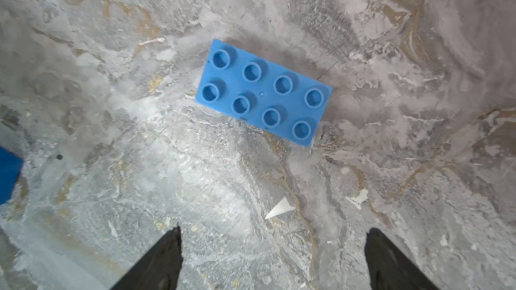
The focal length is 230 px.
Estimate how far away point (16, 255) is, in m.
0.162
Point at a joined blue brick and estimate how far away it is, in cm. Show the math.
Location: (251, 89)
Edges: (204, 69), (321, 117)
Size in pixels = sqrt((321 - 204)**2 + (117 - 69)**2) = 126 px
Actual size ~ 6.3 cm
Depth = focal length * actual size / size in pixels = 230 * 6.3 / 126 = 11.5 cm
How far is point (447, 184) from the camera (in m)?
0.145
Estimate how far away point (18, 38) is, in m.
0.139
